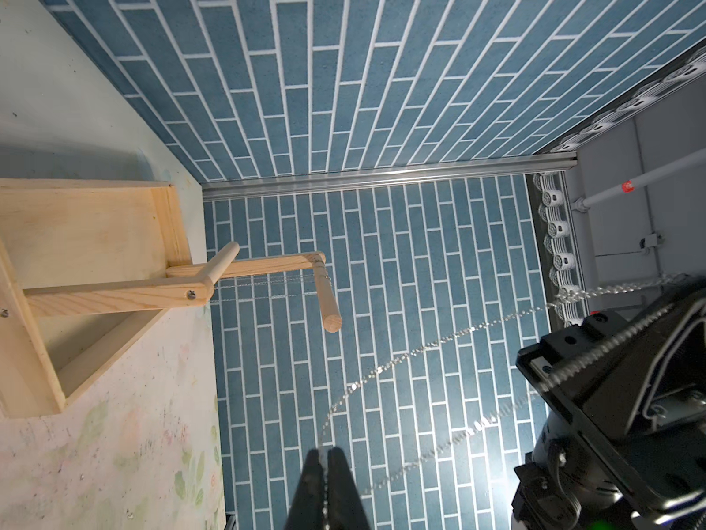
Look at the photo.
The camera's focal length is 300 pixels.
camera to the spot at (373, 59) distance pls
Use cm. 43.2 centimetres
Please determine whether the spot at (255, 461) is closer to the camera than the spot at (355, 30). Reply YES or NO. NO
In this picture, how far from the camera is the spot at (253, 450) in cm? 66.4 centimetres
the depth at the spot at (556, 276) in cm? 80.2 centimetres
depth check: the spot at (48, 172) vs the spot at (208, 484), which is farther the spot at (208, 484)
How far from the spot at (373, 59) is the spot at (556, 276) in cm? 67.5 centimetres
